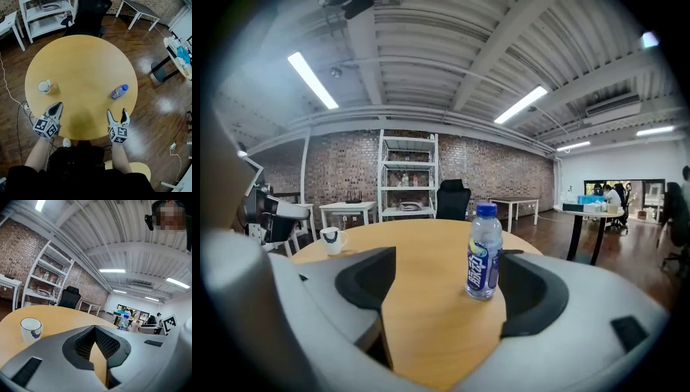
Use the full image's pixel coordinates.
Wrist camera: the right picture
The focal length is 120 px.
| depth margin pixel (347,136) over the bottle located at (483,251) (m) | 1.83 |
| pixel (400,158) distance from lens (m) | 2.37 |
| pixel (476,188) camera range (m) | 2.91 |
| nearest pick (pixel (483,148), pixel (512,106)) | pixel (512,106) |
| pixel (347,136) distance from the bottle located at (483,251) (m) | 3.31 |
